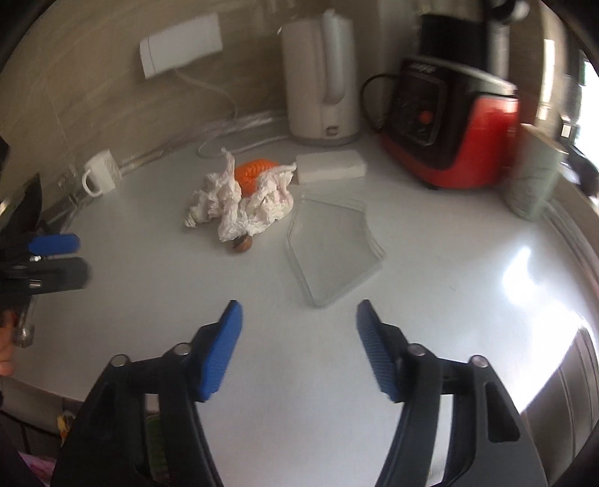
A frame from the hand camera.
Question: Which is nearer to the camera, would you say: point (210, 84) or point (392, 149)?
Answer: point (392, 149)

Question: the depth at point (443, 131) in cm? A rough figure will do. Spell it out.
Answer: twenty-three centimetres

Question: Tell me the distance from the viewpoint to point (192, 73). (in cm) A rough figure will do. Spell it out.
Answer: thirty-nine centimetres

